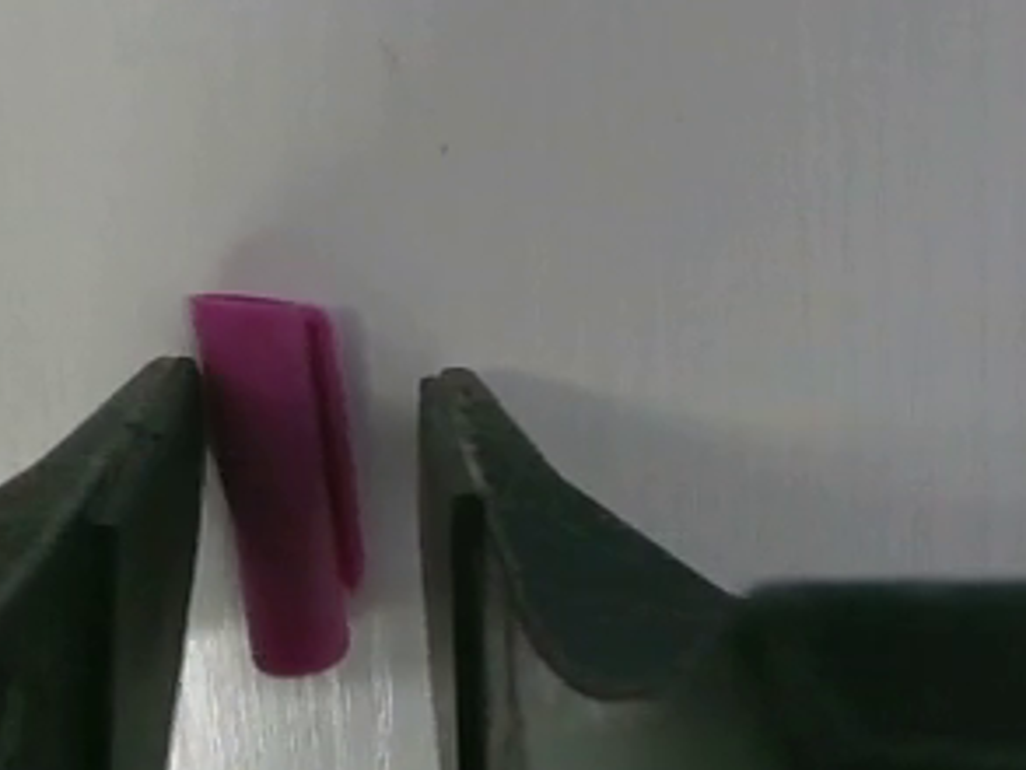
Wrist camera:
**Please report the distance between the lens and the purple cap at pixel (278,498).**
14.7 cm

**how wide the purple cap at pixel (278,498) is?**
1.4 cm

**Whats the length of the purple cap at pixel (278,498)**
4.2 cm

